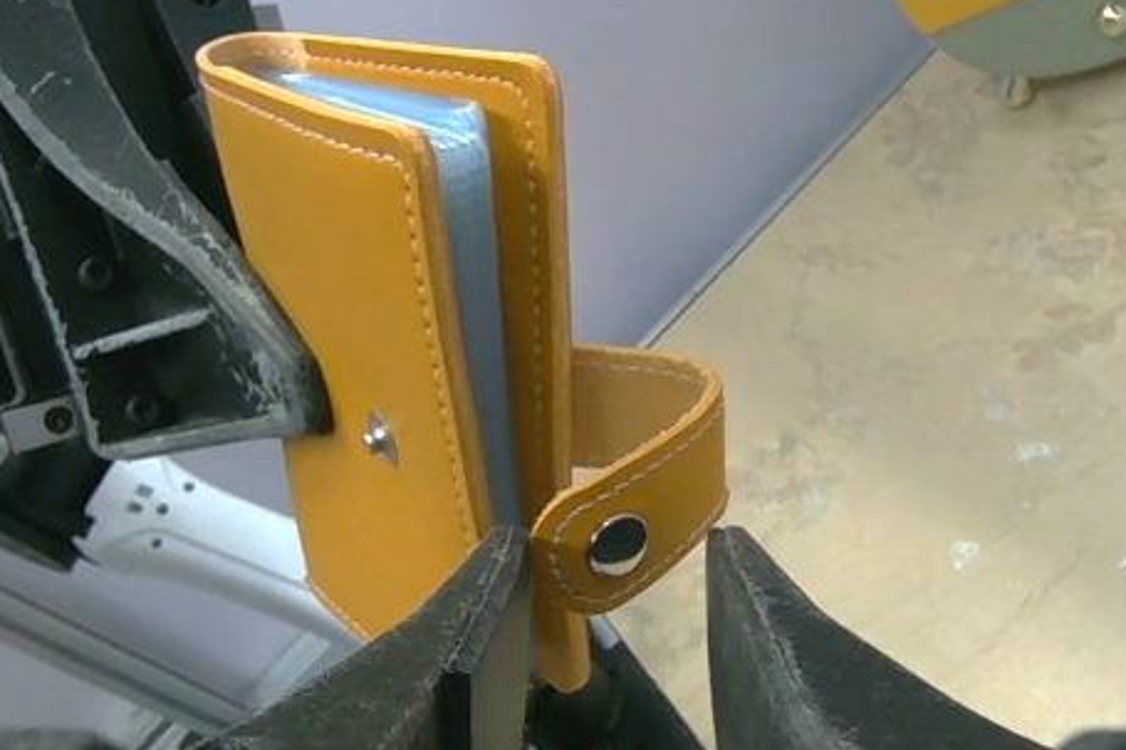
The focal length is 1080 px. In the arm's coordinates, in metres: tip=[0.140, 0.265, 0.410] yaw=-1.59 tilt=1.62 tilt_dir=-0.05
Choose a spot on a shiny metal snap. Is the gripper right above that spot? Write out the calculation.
Shiny metal snap: pixel (619, 545)
Where the gripper would land: (617, 548)
Gap right in the image ~ 0.001 m
Gap up in the image ~ -0.001 m
Image right, in the arm's axes = (cos(yaw), sin(yaw)) = (cos(-1.59), sin(-1.59)) = (-0.019, -1.000)
Image up, in the arm's axes = (-sin(yaw), cos(yaw)) = (1.000, -0.019)
Move = gap right * image right + gap up * image up = 0.001 * (-0.019, -1.000) + (-0.001) * (1.000, -0.019) = (-0.001, -0.001) m
Goal = tip + move = (0.140, 0.265) + (-0.001, -0.001) = (0.139, 0.264) m
Length of the move = sqrt((-0.001)**2 + (-0.001)**2) = 0.001 m
Lined up (within 0.02 m)? 0.001 < 0.02, so yes
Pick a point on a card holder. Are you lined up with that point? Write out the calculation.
Card holder: pixel (389, 323)
Where the gripper would land: (617, 548)
Gap right in the image ~ -0.011 m
Gap up in the image ~ 0.020 m
Image right, in the arm's axes = (cos(yaw), sin(yaw)) = (cos(-1.59), sin(-1.59)) = (-0.019, -1.000)
Image up, in the arm's axes = (-sin(yaw), cos(yaw)) = (1.000, -0.019)
Move = gap right * image right + gap up * image up = -0.011 * (-0.019, -1.000) + 0.020 * (1.000, -0.019) = (0.020, 0.011) m
Goal = tip + move = (0.140, 0.265) + (0.020, 0.011) = (0.160, 0.276) m
Length of the move = sqrt(0.020**2 + 0.011**2) = 0.023 m
Lined up (within 0.02 m)? 0.023 >= 0.02, so no
